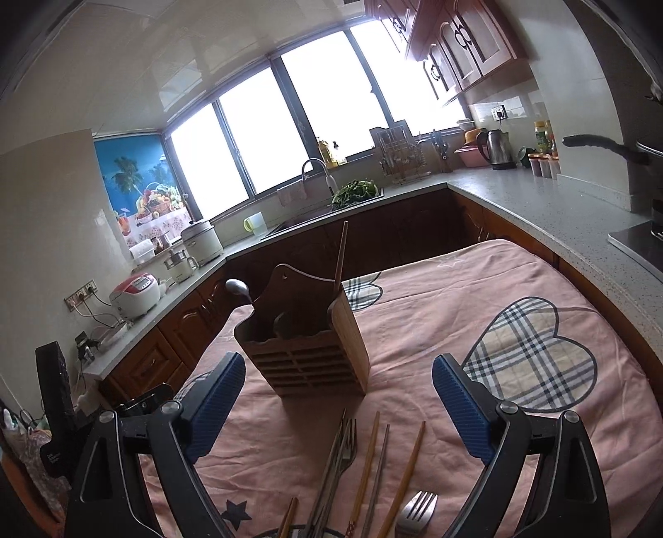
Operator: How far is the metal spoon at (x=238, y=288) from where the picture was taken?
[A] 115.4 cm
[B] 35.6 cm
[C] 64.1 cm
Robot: B
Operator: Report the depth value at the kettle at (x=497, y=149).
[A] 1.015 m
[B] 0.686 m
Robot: A
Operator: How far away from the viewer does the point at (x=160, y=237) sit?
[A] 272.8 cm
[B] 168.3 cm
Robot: B
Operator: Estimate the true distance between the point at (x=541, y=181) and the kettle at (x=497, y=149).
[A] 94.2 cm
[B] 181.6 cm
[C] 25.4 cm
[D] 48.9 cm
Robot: D
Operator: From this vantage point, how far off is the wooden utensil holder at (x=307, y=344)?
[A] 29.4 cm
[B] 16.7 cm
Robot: A
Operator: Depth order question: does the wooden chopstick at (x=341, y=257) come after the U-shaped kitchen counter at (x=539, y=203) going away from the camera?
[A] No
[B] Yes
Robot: A
